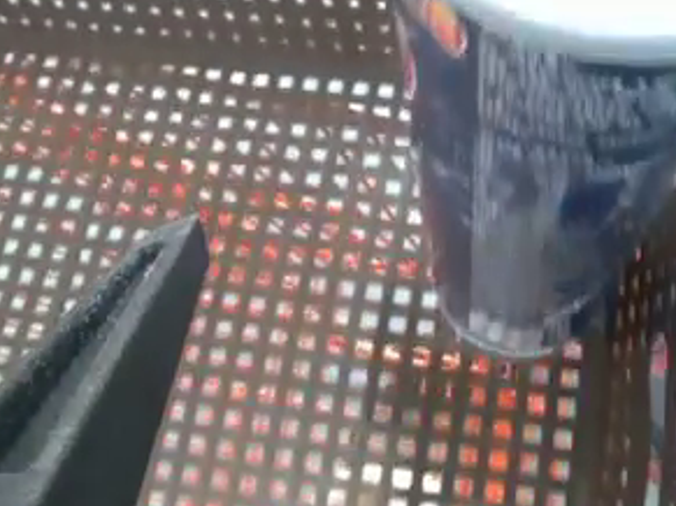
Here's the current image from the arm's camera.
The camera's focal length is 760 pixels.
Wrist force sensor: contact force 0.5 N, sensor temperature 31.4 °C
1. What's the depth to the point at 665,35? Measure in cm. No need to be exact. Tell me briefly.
Maybe 8 centimeters.
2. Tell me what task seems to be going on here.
The gripper seems to be either placing a container in a basket or about to pick it up from there.
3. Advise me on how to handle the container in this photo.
Grip it gently around its sides so that it isn't crushed or tipped.
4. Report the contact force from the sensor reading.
0.5 N
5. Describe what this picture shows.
A black gripper finger points into a brown surface full of small square holes, with a dark blue, cup-like container on the right and red and white showing through the holes.
